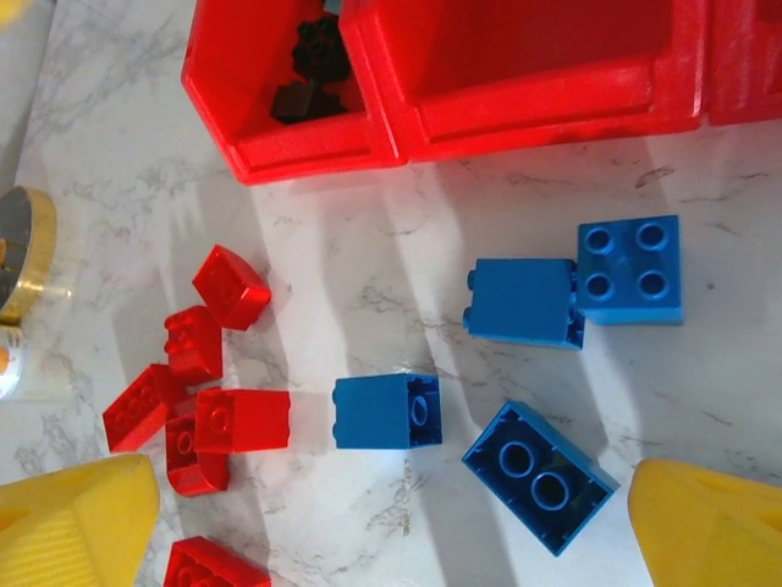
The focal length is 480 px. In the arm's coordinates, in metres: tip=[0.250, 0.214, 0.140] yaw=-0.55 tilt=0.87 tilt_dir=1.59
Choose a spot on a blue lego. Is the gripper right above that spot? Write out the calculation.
Blue lego: at (546, 482)
Where the gripper would land: (549, 457)
Gap right in the image: about -0.001 m
Gap up in the image: about -0.009 m
Image right, in the arm's axes = (cos(yaw), sin(yaw)) = (cos(-0.55), sin(-0.55)) = (0.853, -0.523)
Image up, in the arm's axes = (-sin(yaw), cos(yaw)) = (0.523, 0.853)
Move = gap right * image right + gap up * image up = -0.001 * (0.853, -0.523) + (-0.009) * (0.523, 0.853) = (-0.006, -0.007) m
Goal = tip + move = (0.250, 0.214) + (-0.006, -0.007) = (0.244, 0.207) m
Length of the move = sqrt((-0.006)^2 + (-0.007)^2) = 0.009 m
Lined up (within 0.02 m)? 0.009 < 0.02, so yes
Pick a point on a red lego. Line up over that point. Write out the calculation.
Red lego: at (237, 421)
Where the gripper would land: (549, 457)
Gap right in the image: about -0.147 m
Gap up in the image: about 0.014 m
Image right, in the arm's axes = (cos(yaw), sin(yaw)) = (cos(-0.55), sin(-0.55)) = (0.853, -0.523)
Image up, in the arm's axes = (-sin(yaw), cos(yaw)) = (0.523, 0.853)
Move = gap right * image right + gap up * image up = -0.147 * (0.853, -0.523) + 0.014 * (0.523, 0.853) = (-0.118, 0.089) m
Goal = tip + move = (0.250, 0.214) + (-0.118, 0.089) = (0.132, 0.303) m
Length of the move = sqrt((-0.118)^2 + 0.089^2) = 0.148 m
Lined up before moving (within 0.02 m)? 0.148 >= 0.02, so no
